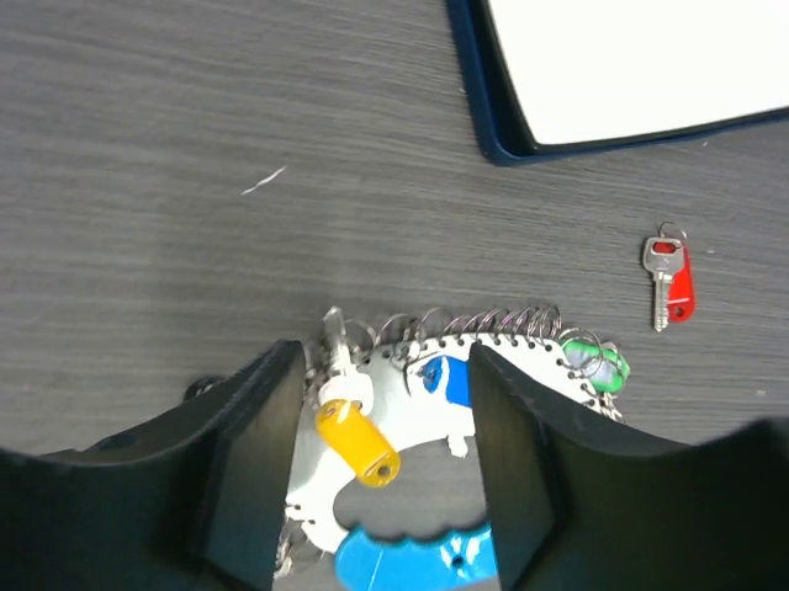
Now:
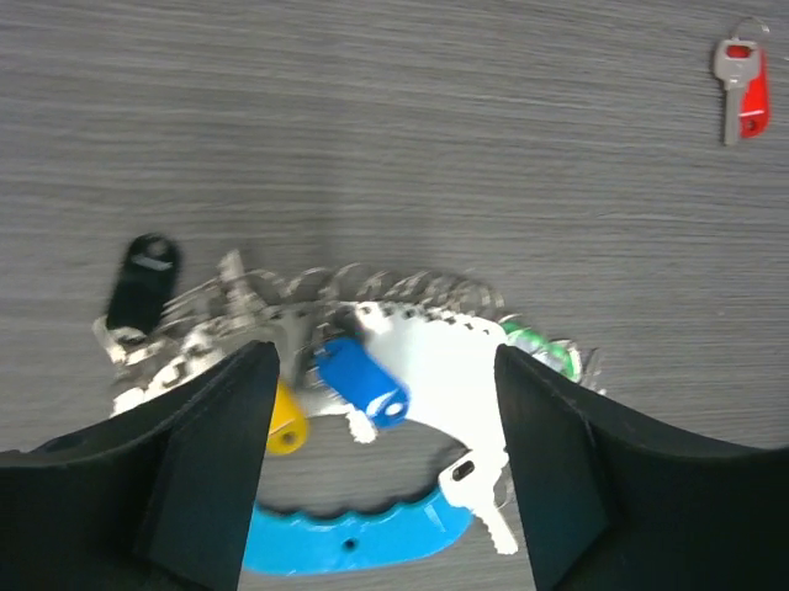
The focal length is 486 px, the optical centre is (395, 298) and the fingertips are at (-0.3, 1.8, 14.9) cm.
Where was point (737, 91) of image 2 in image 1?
[665, 282]
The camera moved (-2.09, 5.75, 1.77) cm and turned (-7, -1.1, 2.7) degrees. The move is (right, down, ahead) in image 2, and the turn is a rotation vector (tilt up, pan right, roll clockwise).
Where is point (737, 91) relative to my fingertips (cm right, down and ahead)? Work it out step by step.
Match in image 1: (665, 282)
Lens distortion: small
Corrected for the turn = (665, 282) rotated by (7, 1.1, -2.7) degrees = (679, 208)
Shift in y = 208 - 91 = 117 px
Pixels from centre = 208 - 298 = -90 px
Depth = (focal length * move down - pixels from centre * move ahead) / shift = (486 * 5.75 - (-90) * 1.77) / 117 = (2794.5 - (-159.3)) / 117 = 2953.8 / 117 = 25.2 cm
Right of the camera ~ 18.0 cm
Down from the camera ~ -10.9 cm
From the fingertips = (right, down, depth) - fingertips = (18.0, -10.9, 25.2) - (-0.3, 1.8, 14.9) = (18.3, -12.7, 10.3) cm
If I closed now, would that point be between the fingertips? no
